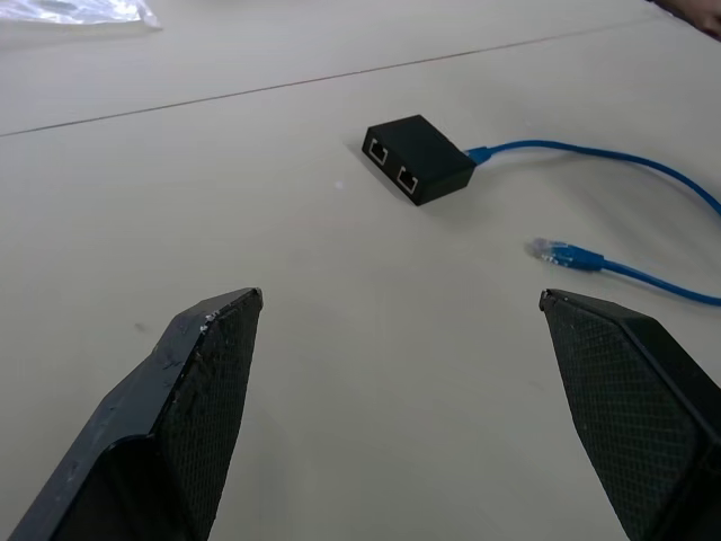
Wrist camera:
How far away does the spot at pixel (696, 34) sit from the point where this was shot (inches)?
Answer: 21.1 in
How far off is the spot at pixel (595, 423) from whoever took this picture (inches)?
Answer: 3.1 in
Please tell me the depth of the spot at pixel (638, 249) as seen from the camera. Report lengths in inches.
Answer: 10.4 in
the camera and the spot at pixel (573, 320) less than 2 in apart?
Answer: No
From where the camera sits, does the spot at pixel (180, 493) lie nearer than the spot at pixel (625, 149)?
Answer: Yes
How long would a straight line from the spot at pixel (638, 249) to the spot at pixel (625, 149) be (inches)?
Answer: 4.6 in
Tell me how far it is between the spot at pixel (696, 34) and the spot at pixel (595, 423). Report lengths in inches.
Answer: 26.2 in
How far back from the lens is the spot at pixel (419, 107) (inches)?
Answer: 12.3 in
